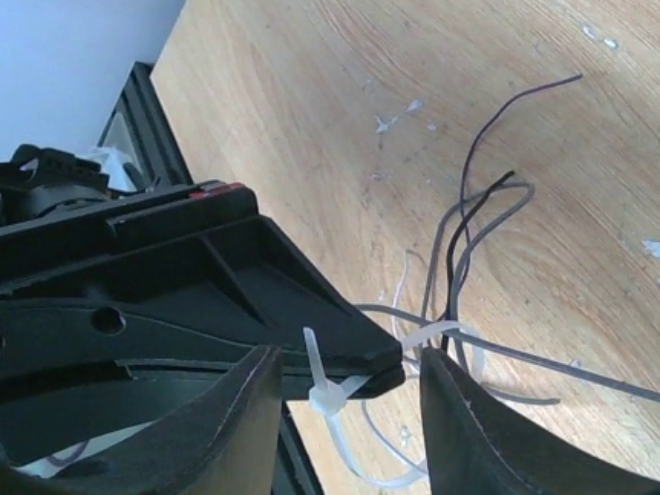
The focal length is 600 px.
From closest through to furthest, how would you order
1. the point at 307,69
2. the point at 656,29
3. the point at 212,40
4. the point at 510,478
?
the point at 510,478 < the point at 656,29 < the point at 307,69 < the point at 212,40

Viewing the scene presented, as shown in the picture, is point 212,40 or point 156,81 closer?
point 212,40

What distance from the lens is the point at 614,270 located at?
0.867 ft

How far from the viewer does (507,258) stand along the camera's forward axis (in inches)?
12.21

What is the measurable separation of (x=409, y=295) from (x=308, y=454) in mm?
136

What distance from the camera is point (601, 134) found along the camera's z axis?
0.929 feet

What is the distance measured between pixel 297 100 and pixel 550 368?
1.013 ft

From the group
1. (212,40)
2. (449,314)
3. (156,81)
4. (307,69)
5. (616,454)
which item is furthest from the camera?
(156,81)

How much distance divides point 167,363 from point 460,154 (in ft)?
0.76

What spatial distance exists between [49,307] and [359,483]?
24.8 centimetres

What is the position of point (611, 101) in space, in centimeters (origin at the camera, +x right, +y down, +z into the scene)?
(13.4, -6.9, 28.2)

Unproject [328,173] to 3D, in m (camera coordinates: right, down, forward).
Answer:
(-0.001, -0.053, 0.446)

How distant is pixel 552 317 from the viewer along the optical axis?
0.28 m

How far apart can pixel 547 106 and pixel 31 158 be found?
0.867 feet

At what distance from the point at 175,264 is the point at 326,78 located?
0.31 m

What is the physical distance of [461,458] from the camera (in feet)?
0.30

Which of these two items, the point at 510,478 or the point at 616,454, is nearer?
the point at 510,478

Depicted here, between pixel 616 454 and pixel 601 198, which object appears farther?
pixel 601 198

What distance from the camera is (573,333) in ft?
0.90

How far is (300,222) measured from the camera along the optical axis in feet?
1.51

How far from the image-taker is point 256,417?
119 millimetres

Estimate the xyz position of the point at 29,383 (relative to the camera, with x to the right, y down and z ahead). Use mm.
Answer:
(-88, 40, 179)

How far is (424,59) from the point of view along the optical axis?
38.9cm
